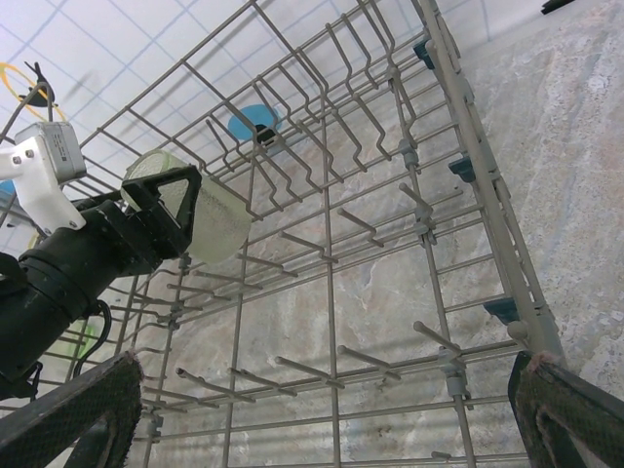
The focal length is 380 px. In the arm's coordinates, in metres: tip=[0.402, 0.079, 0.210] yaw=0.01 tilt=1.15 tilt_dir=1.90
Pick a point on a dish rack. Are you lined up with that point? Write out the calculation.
Dish rack: pixel (371, 171)
Spot straight below the gripper: (514, 444)
Gap right in the image ≈ -0.069 m
Gap up in the image ≈ 0.257 m
Image right, in the arm's axes = (cos(yaw), sin(yaw)) = (cos(0.01), sin(0.01)) = (1.000, 0.010)
Image up, in the arm's axes = (-sin(yaw), cos(yaw)) = (-0.010, 1.000)
Move = gap right × image right + gap up × image up = -0.069 × (1.000, 0.010) + 0.257 × (-0.010, 1.000) = (-0.072, 0.256) m
New position = tip + move = (0.402, 0.079) + (-0.072, 0.256) = (0.330, 0.335) m
Length of the move = √((-0.072)² + 0.256²) = 0.266 m
Lined up (within 0.02 m)? 0.266 ≥ 0.02, so no
